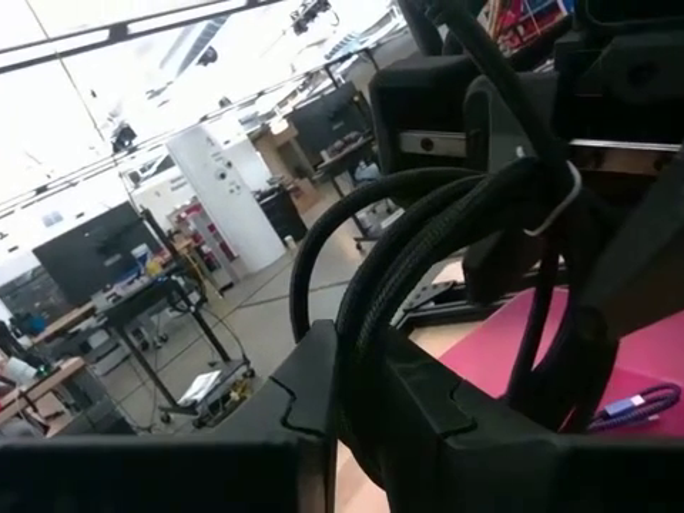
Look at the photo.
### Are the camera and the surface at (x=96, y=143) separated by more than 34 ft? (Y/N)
N.

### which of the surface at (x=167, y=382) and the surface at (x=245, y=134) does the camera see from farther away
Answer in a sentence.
Between the surface at (x=167, y=382) and the surface at (x=245, y=134), the object deeper in the scene is the surface at (x=245, y=134).

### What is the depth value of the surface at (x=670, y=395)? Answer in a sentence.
Looking through the camera, the surface at (x=670, y=395) is about 1.1 ft away.

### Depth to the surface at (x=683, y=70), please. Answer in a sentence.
The z-distance from the camera to the surface at (x=683, y=70) is 0.5 ft.

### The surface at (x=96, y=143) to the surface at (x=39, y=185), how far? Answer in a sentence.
distance from the surface at (x=96, y=143) to the surface at (x=39, y=185) is roughly 2.2 ft

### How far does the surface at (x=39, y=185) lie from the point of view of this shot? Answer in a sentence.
In this image, the depth of the surface at (x=39, y=185) is roughly 14.0 ft.

